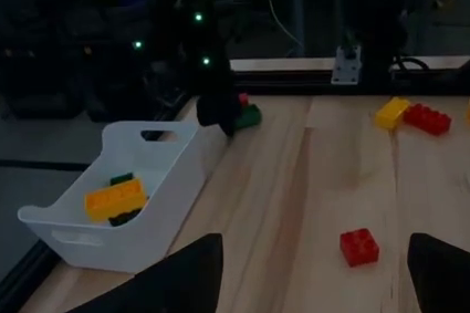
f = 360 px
With respect to the gripper, is the yellow block at pixel <121, 198> located on the left or on the right?
Answer: left
Would lining up on the red block at pixel <358, 247> mean heading right? Yes or no?
Answer: Yes
The red block at pixel <358, 247> — how far ahead of the fingertips along the approach axis? Report lengths in metres. Digits only.
Answer: 0.233
Advance the TCP 0.7 m along its approach direction: would it remain short of the yellow block at pixel <121, 198>? Yes or no?
Answer: No
